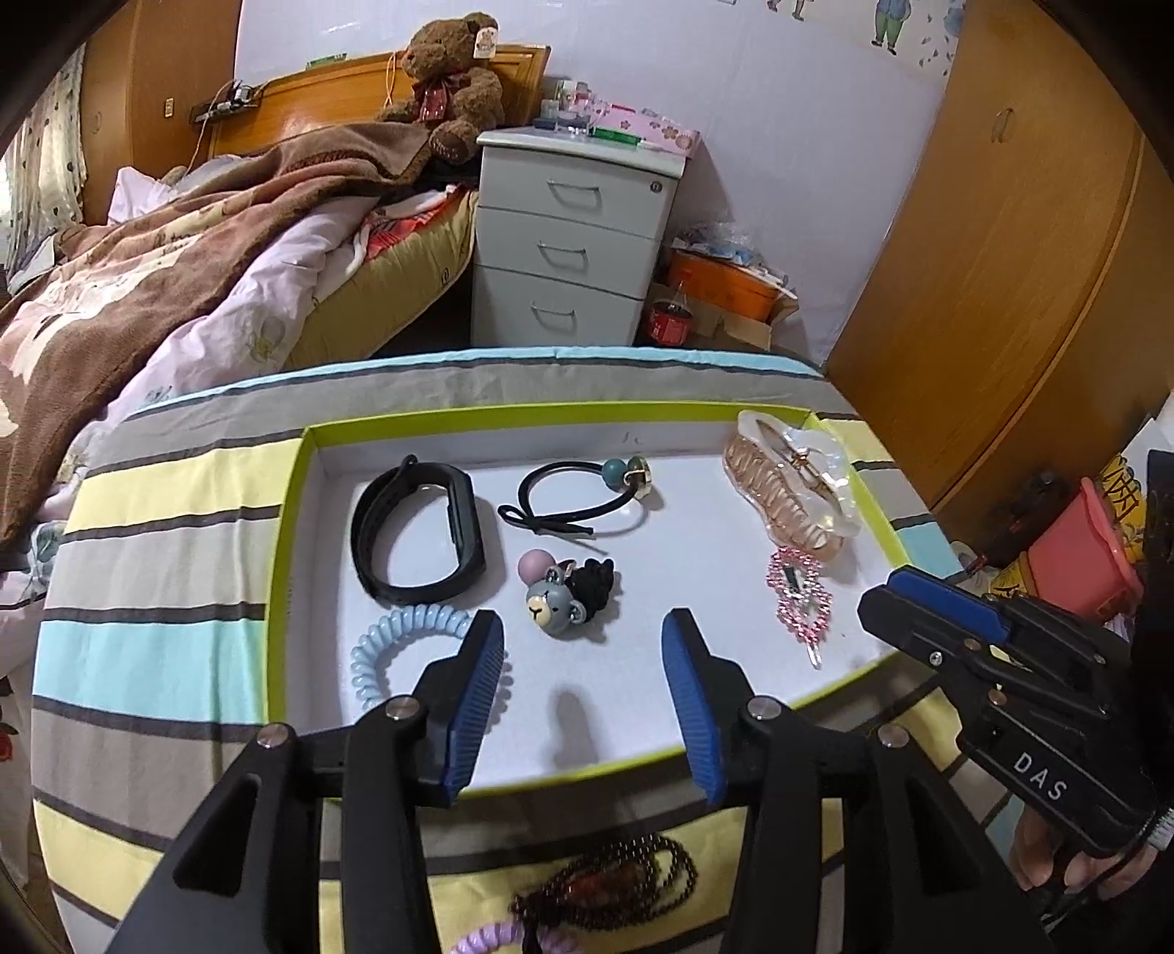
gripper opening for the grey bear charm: 0.02 meters.
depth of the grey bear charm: 0.16 meters.
